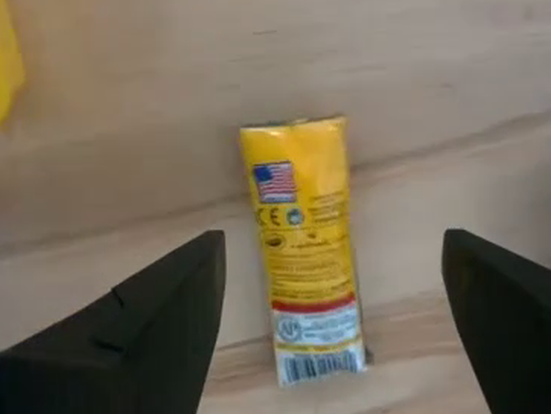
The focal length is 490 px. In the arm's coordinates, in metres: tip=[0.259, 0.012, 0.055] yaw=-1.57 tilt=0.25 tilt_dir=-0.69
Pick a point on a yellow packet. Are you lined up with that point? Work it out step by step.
Yellow packet: pixel (302, 248)
Going straight down, the gripper lands at: (299, 194)
Error right in the image ≈ 0.001 m
Error up in the image ≈ -0.018 m
Image right, in the arm's axes = (cos(yaw), sin(yaw)) = (cos(-1.57), sin(-1.57)) = (0.001, -1.000)
Image up, in the arm's axes = (-sin(yaw), cos(yaw)) = (1.000, 0.001)
Move = error right × image right + error up × image up = 0.001 × (0.001, -1.000) + (-0.018) × (1.000, 0.001) = (-0.018, -0.001) m
Target = tip + move = (0.259, 0.012) + (-0.018, -0.001) = (0.241, 0.011) m
Length of the move = √((-0.018)² + (-0.001)²) = 0.018 m
Lined up (within 0.02 m)? 0.018 < 0.02, so yes
